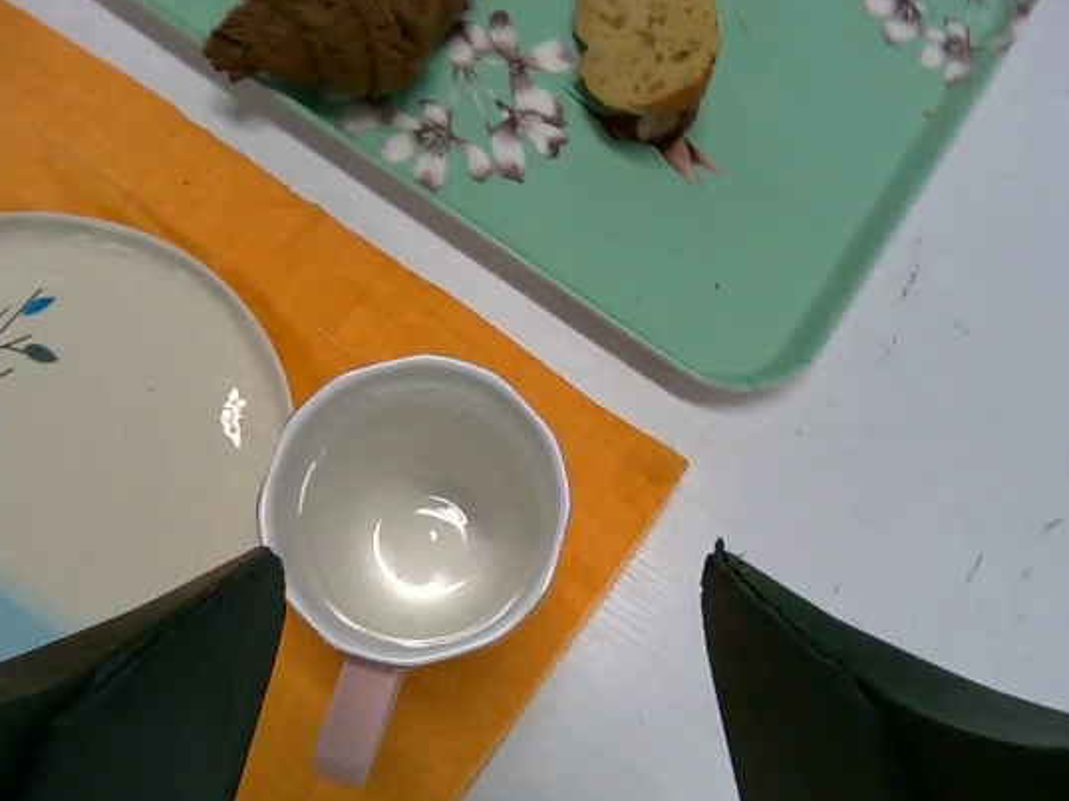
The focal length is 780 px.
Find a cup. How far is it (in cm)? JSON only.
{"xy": [416, 489], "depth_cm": 28.6}
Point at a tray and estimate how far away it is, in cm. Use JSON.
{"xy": [734, 267], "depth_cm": 34.5}
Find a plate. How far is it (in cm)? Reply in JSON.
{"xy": [90, 396], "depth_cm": 30.1}
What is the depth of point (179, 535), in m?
0.294
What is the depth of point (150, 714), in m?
0.093
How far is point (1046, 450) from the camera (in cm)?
35.0
